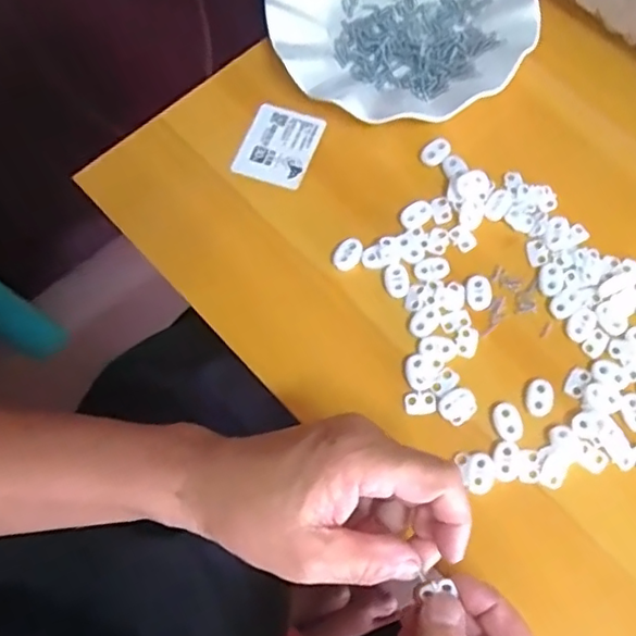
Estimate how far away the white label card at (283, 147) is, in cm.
45.2
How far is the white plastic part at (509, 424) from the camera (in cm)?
38.3
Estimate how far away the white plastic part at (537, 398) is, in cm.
38.8
